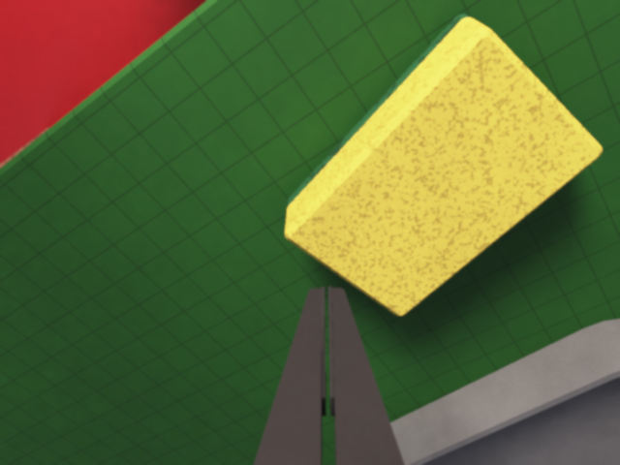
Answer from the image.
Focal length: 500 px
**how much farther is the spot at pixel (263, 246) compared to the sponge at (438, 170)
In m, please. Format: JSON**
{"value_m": 0.049}

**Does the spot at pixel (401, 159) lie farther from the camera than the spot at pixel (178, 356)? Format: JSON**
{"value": false}

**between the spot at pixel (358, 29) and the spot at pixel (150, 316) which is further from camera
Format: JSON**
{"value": "spot at pixel (150, 316)"}

